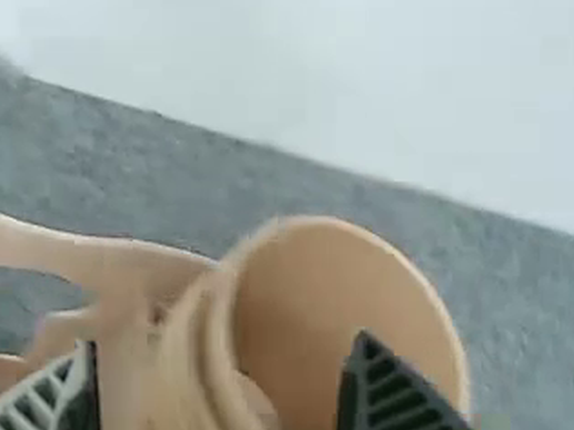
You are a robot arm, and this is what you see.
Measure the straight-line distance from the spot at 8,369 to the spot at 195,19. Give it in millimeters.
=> about 209 millimeters
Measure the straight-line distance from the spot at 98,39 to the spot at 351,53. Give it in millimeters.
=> about 136 millimeters
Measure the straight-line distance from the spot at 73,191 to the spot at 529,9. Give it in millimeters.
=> about 249 millimeters
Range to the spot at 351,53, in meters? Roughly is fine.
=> about 0.45 meters
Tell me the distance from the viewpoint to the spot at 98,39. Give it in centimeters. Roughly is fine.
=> about 44 centimeters
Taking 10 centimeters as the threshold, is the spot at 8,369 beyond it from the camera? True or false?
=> true
